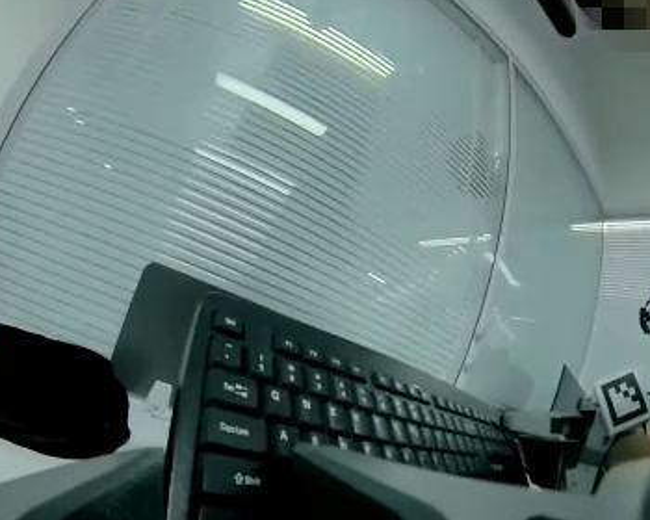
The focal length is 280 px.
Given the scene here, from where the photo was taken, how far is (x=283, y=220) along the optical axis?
562mm

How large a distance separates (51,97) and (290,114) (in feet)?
1.60

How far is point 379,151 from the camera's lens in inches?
27.50

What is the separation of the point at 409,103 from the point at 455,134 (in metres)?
0.18

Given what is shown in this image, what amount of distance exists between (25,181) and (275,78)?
549 millimetres

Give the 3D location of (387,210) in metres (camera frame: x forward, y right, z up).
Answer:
(0.693, 0.146, 0.115)

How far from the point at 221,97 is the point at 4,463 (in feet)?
2.23

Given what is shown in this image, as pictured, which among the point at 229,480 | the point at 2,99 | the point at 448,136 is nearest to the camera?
the point at 229,480

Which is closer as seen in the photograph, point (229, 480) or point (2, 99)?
point (229, 480)

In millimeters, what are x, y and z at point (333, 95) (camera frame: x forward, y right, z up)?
(651, 37, 381)

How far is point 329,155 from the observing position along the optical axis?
628 mm

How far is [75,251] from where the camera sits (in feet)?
1.19

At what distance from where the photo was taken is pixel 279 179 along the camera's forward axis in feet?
1.85

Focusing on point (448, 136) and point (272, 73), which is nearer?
point (272, 73)

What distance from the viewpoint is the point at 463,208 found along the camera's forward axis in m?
0.84

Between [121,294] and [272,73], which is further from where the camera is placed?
[272,73]

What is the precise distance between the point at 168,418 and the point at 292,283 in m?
0.35

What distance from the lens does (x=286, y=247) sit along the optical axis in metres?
0.56

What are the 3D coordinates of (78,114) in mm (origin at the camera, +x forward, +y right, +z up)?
(378, -424, 306)

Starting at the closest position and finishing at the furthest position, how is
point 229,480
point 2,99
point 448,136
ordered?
1. point 229,480
2. point 2,99
3. point 448,136

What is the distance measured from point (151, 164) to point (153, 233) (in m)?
0.13

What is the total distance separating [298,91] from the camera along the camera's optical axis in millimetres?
606

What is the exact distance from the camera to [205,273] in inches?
18.71
